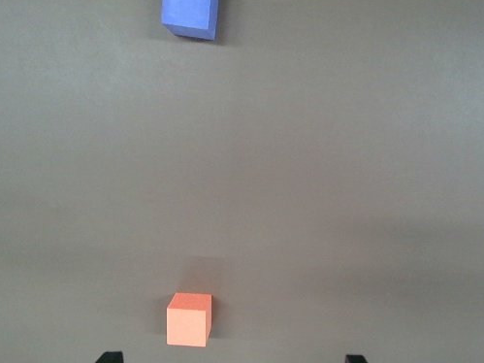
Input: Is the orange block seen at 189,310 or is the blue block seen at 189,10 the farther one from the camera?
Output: The orange block
